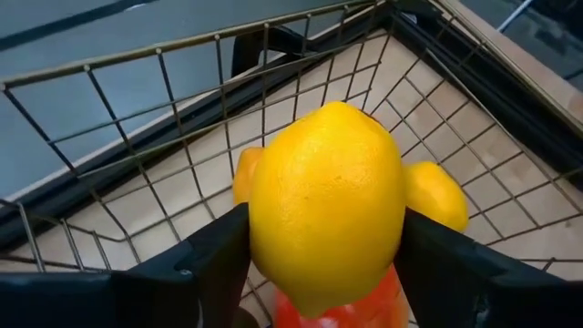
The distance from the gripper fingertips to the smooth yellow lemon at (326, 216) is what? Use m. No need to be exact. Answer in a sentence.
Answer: The gap between the jaw tips and the smooth yellow lemon at (326, 216) is about 0.03 m.
